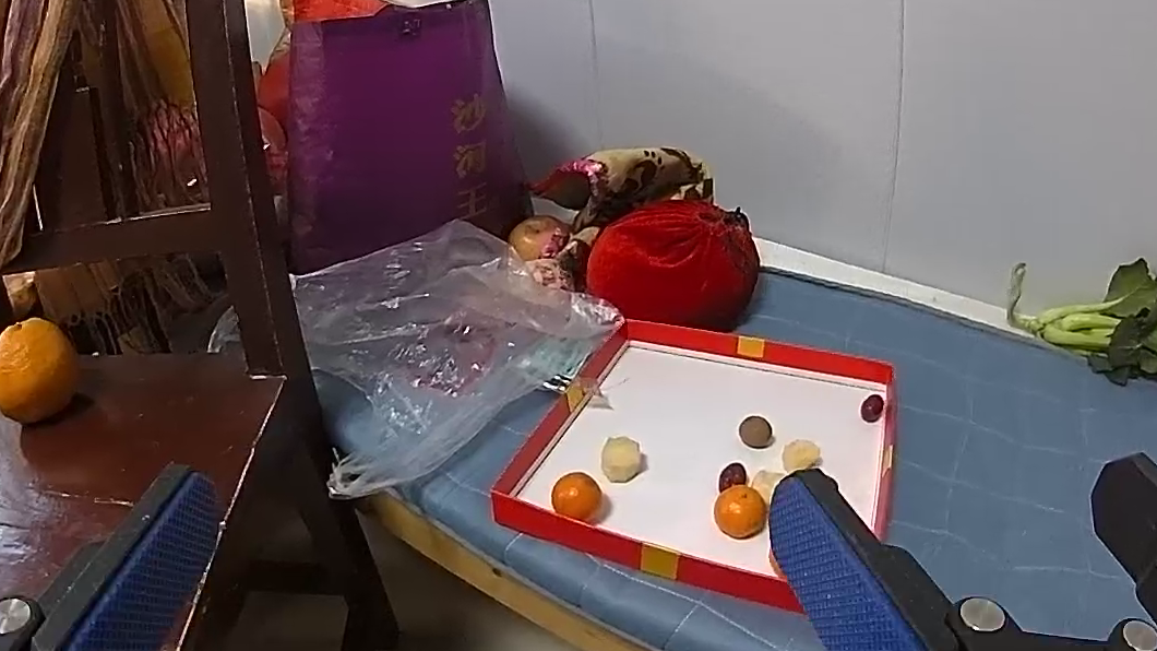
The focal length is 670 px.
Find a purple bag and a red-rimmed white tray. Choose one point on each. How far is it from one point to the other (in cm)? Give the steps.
Purple bag: at (403, 145), depth ≈ 63.9 cm
Red-rimmed white tray: at (669, 387), depth ≈ 55.5 cm
Offset across the image ≈ 32.5 cm
Depth offset = 63.9 - 55.5 = 8.4 cm
Total distance = √(offset across the image² + depth offset²) = √(32.5² + 8.4²) = 33.6 cm
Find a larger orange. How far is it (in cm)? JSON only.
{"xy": [33, 367], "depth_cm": 43.8}
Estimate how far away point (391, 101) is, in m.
0.62
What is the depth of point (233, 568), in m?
0.36
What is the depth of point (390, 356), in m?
0.57
